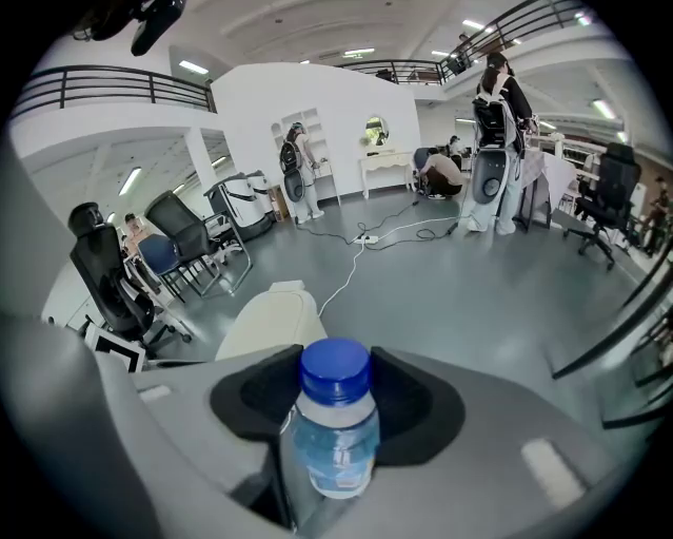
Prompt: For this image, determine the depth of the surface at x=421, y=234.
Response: 131 cm.

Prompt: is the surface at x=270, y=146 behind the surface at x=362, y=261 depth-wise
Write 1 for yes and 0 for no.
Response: 1

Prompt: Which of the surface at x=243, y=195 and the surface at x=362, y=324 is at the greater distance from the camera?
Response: The surface at x=243, y=195.

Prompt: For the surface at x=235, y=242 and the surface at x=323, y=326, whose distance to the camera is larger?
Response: The surface at x=235, y=242.

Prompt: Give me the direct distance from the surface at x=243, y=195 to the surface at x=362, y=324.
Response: 253 cm.

